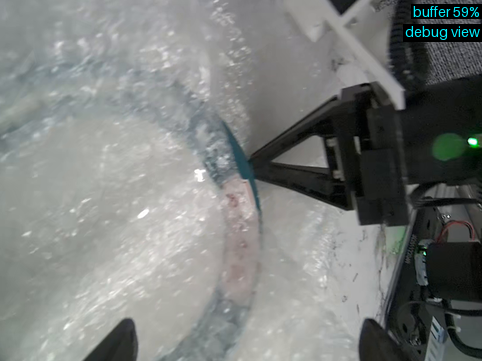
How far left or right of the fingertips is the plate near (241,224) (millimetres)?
right by 1mm

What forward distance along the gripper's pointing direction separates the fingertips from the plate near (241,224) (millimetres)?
107mm

